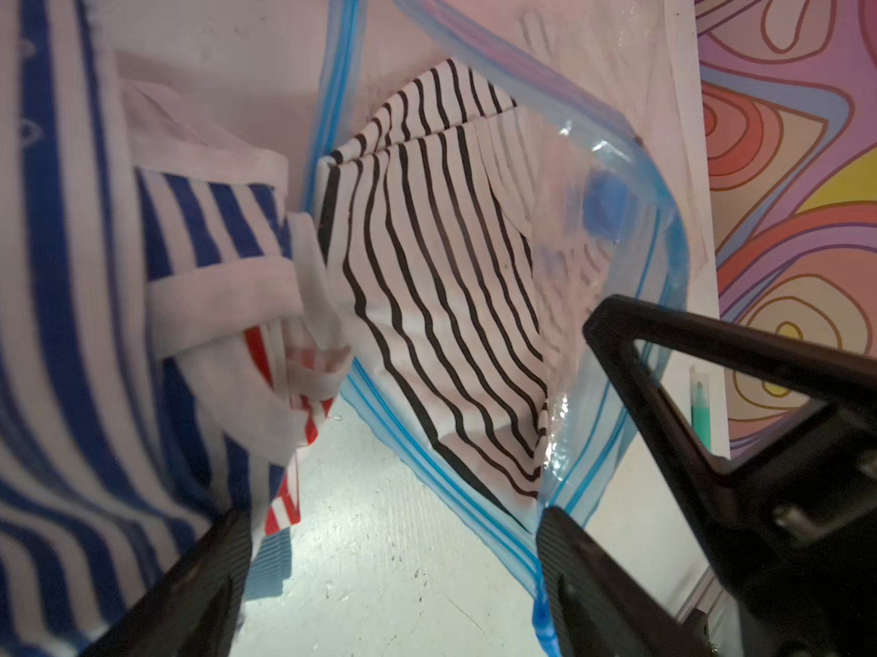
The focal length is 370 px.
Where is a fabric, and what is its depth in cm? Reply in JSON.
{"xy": [428, 185], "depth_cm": 19.9}
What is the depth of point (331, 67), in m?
0.18
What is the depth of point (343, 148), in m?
0.17
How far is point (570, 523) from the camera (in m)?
0.08
